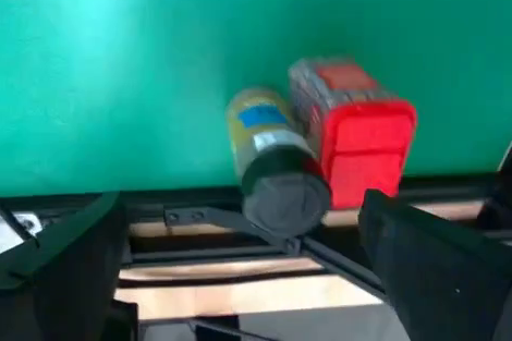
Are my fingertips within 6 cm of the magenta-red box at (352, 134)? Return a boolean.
False
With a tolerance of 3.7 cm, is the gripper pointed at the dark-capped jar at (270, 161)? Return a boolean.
True
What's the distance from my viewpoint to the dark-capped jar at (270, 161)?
17.7 cm
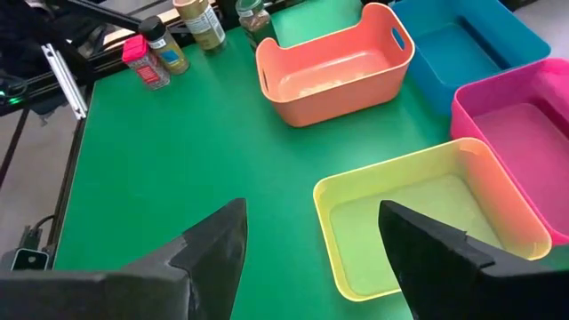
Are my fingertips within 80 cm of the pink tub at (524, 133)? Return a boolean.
True
